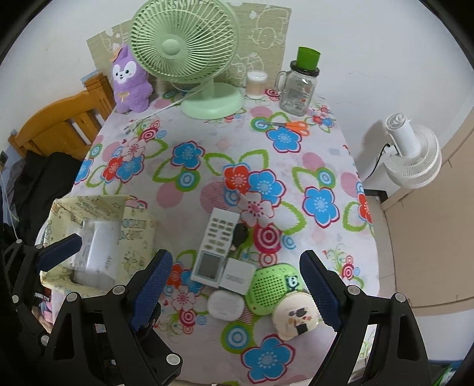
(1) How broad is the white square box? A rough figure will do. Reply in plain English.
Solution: Edge to edge, the white square box spans 0.04 m.
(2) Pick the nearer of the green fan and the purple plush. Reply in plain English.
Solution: Between the purple plush and the green fan, the nearer to the camera turns out to be the green fan.
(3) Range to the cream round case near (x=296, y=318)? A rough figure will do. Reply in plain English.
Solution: The camera is separated from the cream round case near (x=296, y=318) by 0.23 m.
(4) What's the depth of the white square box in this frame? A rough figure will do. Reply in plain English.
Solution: The white square box has a depth from the camera of 0.24 m.
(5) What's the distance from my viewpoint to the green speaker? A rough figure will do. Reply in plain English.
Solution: From the viewpoint of this photo, the green speaker is 0.26 m away.
